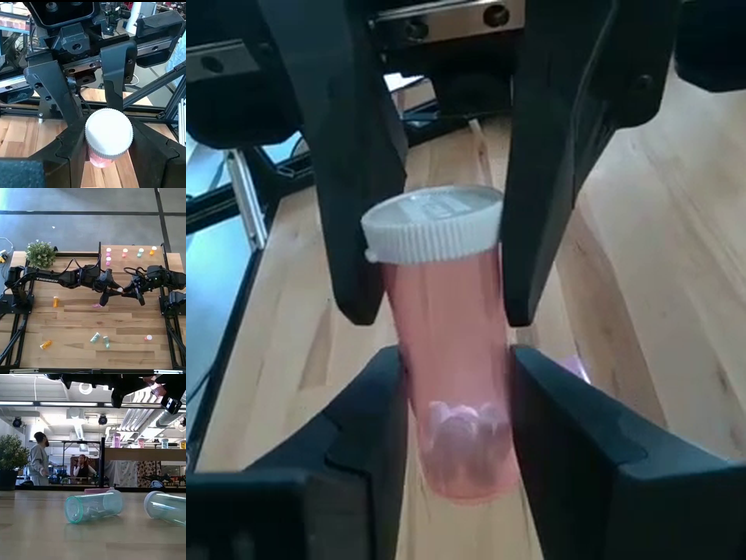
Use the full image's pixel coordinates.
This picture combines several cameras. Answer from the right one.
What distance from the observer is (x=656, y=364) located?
367 mm

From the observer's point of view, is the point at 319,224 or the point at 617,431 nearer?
the point at 617,431

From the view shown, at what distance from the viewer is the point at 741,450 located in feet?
1.028

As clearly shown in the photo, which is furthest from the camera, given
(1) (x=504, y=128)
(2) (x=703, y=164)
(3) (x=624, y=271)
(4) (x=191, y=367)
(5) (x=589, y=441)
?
(4) (x=191, y=367)

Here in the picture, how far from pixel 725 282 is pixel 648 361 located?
0.086 metres

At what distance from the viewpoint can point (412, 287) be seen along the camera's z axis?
0.090m

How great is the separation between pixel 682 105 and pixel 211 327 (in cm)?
196.2

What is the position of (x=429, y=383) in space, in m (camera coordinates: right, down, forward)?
(-0.007, 0.020, 0.099)

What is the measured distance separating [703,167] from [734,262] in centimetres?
11.5

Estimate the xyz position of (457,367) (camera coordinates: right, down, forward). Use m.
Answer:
(-0.002, 0.017, 0.096)

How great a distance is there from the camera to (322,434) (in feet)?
0.214

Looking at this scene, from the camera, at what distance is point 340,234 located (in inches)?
3.82

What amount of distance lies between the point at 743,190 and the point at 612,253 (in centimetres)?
11.6

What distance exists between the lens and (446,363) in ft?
0.313

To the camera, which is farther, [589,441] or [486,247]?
[486,247]

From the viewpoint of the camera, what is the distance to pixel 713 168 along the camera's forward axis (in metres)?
0.468

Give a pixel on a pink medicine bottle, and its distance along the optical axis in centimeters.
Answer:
[454, 343], 9.4 centimeters

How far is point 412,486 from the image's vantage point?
1.195 feet
